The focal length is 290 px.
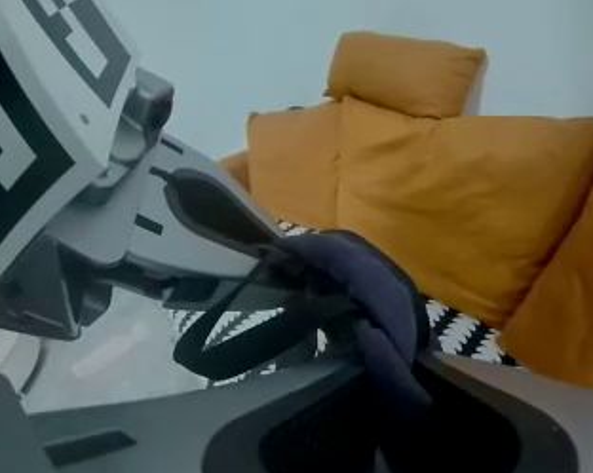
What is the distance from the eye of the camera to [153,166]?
146mm

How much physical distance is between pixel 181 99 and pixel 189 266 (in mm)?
1608

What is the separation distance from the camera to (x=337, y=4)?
623mm

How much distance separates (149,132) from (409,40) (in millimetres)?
554

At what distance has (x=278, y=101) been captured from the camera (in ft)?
3.48

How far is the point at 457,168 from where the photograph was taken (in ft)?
1.20

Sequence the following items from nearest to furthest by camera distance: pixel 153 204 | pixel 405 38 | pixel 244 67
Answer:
1. pixel 153 204
2. pixel 405 38
3. pixel 244 67

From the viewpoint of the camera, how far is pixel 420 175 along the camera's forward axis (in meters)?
0.42

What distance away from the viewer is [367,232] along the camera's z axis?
564mm

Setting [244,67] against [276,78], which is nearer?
[276,78]

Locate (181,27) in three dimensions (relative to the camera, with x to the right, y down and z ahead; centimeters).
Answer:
(-65.0, -99.5, 129.3)

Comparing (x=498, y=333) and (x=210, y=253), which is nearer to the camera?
(x=210, y=253)

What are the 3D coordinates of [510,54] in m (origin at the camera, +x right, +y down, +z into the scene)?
(0.349, -0.328, 0.346)

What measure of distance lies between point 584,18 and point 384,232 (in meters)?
0.52

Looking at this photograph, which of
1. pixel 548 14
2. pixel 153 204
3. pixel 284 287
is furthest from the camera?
pixel 548 14

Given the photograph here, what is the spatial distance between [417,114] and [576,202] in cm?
32.0

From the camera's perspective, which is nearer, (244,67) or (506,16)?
(506,16)

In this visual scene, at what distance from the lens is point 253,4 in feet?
3.08

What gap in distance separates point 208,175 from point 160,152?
0.100 ft

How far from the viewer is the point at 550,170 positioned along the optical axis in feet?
0.87

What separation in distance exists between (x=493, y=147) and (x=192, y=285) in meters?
0.40

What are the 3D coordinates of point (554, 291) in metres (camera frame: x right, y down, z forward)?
(0.316, 0.082, 0.265)

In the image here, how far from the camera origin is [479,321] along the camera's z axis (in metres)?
0.42
